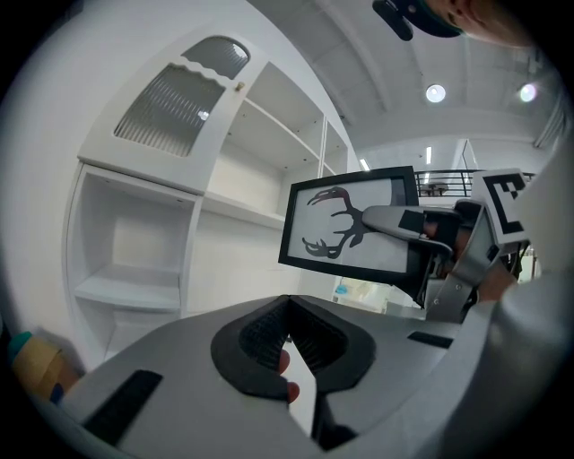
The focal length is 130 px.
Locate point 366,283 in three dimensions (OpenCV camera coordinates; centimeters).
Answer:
(103.1, 72.2, 155.7)

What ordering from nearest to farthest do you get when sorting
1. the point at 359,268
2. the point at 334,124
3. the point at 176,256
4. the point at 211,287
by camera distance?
the point at 359,268 → the point at 176,256 → the point at 211,287 → the point at 334,124

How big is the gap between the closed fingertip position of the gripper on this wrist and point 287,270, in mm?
693

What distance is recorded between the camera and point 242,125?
40.8 centimetres

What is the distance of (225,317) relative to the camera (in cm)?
6.9

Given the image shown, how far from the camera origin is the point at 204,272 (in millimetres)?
476

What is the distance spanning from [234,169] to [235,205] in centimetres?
31.9

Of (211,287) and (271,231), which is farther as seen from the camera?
(271,231)

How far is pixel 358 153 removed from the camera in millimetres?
3888

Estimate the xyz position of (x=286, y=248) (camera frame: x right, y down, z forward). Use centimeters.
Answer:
(-0.2, 3.6, 24.1)

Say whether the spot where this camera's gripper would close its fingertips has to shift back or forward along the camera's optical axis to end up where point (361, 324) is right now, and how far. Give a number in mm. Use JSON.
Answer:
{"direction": "back", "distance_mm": 51}

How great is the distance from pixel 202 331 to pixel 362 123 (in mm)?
5550

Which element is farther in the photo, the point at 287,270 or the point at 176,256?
the point at 287,270

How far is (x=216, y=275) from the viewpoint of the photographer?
1.666ft

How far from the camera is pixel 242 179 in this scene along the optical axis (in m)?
0.574

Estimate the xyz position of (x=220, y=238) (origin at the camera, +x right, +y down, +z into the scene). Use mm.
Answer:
(-275, 41, 520)

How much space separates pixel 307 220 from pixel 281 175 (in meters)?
0.567

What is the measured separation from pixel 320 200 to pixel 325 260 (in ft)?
0.324

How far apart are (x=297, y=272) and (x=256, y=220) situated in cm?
46.7

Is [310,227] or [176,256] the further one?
[176,256]

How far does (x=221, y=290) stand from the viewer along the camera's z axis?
1.710 feet

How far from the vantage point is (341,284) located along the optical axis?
130.3cm

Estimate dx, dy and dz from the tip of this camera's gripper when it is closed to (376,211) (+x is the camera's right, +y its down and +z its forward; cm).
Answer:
(9.6, -7.4, 3.1)

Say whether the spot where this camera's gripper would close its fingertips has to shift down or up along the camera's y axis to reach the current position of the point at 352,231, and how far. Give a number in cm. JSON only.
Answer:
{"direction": "up", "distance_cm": 4.9}

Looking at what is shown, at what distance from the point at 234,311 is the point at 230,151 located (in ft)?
2.081

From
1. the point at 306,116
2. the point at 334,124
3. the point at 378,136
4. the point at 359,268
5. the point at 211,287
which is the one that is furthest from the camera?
the point at 378,136

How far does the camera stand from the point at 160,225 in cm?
35.9
